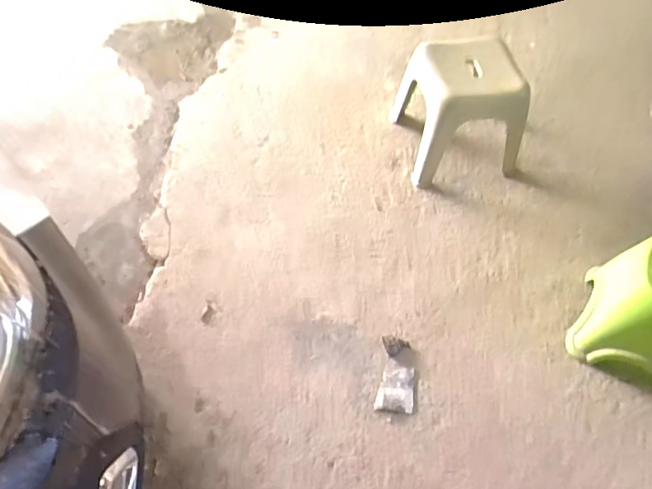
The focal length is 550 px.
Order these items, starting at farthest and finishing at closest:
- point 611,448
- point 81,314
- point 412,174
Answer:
point 412,174 → point 611,448 → point 81,314

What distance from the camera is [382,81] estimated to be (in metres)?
1.906

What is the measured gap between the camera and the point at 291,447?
1.224 meters

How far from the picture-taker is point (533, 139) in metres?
1.811

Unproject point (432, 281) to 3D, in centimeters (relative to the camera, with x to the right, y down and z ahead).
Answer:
(28.6, 10.1, 147.6)

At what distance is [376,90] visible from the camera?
74.01 inches

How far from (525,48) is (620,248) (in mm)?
879

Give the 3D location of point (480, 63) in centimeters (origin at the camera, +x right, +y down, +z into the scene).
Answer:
(42.3, -49.5, 150.7)

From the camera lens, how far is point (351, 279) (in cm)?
148.0

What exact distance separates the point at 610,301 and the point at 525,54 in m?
1.111

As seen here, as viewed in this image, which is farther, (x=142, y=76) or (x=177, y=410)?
(x=142, y=76)

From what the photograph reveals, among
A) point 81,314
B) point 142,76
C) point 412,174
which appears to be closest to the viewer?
point 81,314

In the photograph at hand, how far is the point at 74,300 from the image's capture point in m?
0.758

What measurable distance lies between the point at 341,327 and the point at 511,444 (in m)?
0.477

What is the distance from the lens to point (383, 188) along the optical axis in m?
1.644

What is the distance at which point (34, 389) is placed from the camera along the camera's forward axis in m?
0.594

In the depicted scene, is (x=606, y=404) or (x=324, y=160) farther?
(x=324, y=160)

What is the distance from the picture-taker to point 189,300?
1422 millimetres

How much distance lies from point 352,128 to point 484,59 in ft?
1.536

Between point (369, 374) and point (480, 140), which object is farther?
point (480, 140)

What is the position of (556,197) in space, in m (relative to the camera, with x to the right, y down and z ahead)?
(0.683, -0.138, 1.621)

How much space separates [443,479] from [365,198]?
0.785 metres

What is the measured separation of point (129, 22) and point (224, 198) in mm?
1016
